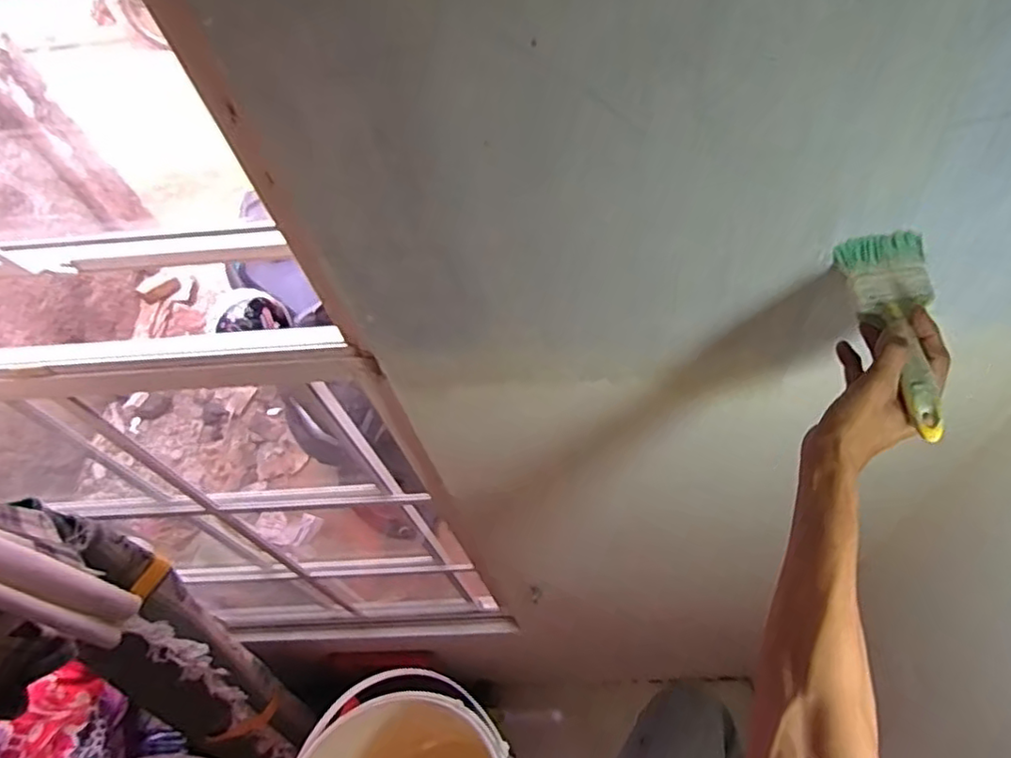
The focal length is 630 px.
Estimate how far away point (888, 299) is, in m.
0.49
